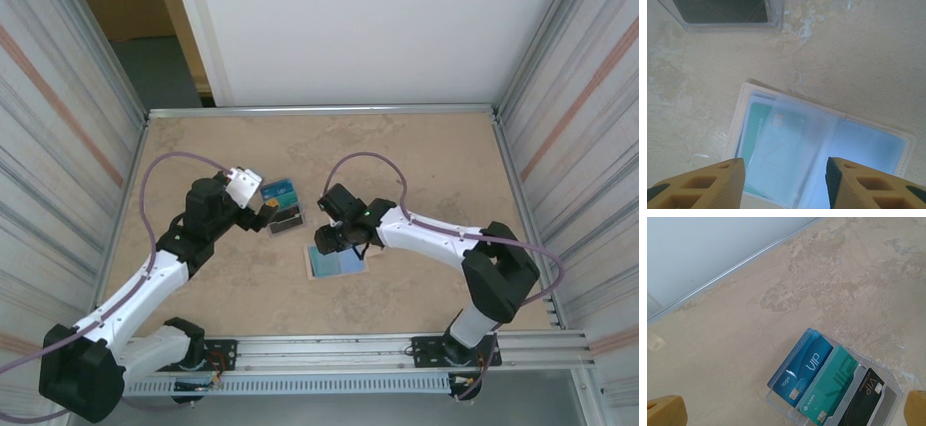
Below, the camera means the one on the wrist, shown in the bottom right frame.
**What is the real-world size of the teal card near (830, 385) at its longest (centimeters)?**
8.6 centimeters, roughly.

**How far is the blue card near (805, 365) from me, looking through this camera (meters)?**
Looks like 0.254 meters.

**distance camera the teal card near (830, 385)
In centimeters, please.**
24.4 centimeters or so.

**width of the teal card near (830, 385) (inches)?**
That'd be about 1.5 inches.

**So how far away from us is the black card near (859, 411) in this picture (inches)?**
Maybe 9.0 inches.

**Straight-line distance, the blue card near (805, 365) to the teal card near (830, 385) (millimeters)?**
It comes to 35 millimeters.

